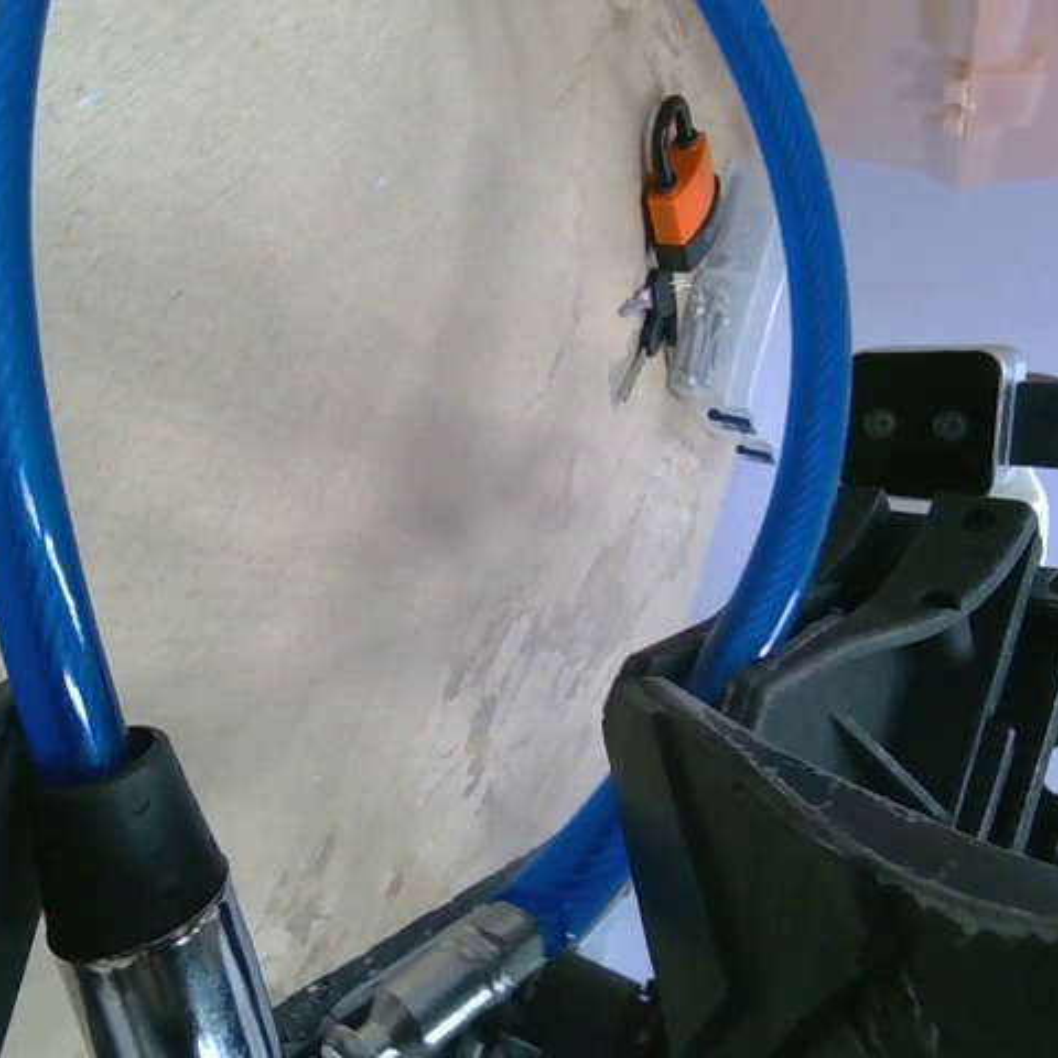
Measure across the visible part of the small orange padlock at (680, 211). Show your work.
Real size ≈ 6.3 cm
Endpoints: (675, 272), (689, 118)
Size in pixels = sqrt((689 - 675)^2 + (272 - 118)^2) = 155 px
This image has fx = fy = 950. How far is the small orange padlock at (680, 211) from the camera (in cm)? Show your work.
Depth = focal length * real size / size in pixels = 950 * 6.3 / 155 = 38.6 cm
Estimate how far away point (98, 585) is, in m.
0.184
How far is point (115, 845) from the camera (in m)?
0.108
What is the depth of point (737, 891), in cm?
9.5
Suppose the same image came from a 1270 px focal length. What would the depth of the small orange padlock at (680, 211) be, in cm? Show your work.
Depth = focal length * real size / size in pixels = 1270 * 6.3 / 155 = 51.6 cm
